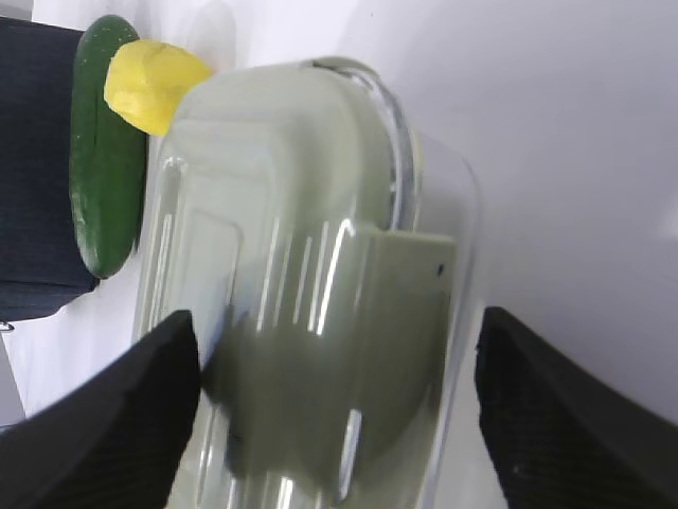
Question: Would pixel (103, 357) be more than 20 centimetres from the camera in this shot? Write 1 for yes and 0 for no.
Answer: 1

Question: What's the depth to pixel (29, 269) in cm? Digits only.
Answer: 39.1

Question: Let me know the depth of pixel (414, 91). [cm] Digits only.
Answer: 17.2

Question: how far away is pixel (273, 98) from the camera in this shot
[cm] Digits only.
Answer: 11.6

